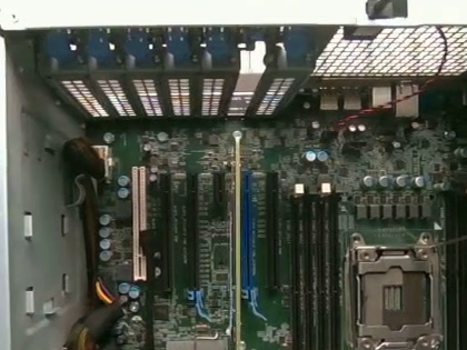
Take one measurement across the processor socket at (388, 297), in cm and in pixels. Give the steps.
True size ~ 7.4 cm
Edge pixels: (350, 298), (440, 296)
Size in the image = sqrt((440 - 350)**2 + (298 - 296)**2) = 90 px
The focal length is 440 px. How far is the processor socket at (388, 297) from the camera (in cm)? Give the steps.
Distance from the camera = focal length * true size / size in the image = 440 * 7.4 / 90 = 36.2 cm
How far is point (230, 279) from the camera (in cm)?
34.2
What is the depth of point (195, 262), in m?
0.33
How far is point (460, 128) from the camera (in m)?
0.35
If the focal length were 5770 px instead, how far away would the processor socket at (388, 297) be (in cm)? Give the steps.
Distance from the camera = focal length * true size / size in the image = 5770 * 7.4 / 90 = 474.4 cm
